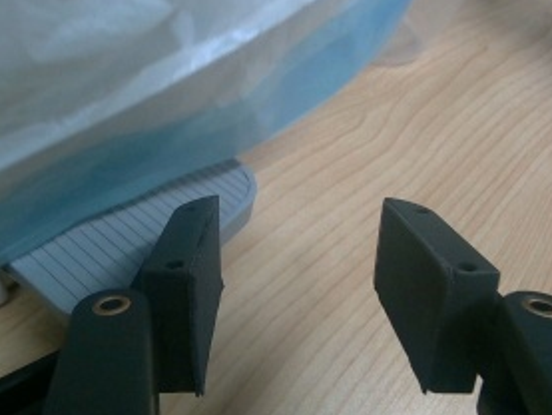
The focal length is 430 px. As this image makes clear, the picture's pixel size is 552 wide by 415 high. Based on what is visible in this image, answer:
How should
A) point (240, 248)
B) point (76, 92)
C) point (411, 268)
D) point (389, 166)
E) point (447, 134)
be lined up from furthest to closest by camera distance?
point (447, 134) → point (389, 166) → point (240, 248) → point (411, 268) → point (76, 92)

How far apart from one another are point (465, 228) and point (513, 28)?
24.3cm

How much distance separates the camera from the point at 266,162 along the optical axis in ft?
0.612

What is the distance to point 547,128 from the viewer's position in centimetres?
26.1

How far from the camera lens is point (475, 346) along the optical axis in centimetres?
7.7

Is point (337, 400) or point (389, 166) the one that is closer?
point (337, 400)

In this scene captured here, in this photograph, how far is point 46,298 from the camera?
0.321 feet

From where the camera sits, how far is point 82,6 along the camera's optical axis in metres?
0.055

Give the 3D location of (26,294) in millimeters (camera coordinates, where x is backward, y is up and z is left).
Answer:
(-127, -26, 76)

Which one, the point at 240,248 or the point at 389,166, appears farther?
the point at 389,166

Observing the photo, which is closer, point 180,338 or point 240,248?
point 180,338

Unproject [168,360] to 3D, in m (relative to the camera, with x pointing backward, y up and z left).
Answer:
(-0.076, -0.027, 0.019)

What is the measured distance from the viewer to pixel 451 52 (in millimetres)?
296

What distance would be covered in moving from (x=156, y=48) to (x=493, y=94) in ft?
0.854

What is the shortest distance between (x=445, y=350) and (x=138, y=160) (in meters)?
0.075

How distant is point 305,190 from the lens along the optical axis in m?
0.182

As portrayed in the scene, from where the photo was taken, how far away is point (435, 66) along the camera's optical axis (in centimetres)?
27.8

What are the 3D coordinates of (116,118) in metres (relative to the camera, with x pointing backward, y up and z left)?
(-0.073, 0.015, 0.027)

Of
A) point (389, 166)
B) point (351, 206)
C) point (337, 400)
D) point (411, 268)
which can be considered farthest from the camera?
point (389, 166)

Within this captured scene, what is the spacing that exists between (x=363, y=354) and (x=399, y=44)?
0.679ft

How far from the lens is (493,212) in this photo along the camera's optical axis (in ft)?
0.662

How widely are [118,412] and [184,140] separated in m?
0.064

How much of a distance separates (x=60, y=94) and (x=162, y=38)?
0.057 ft
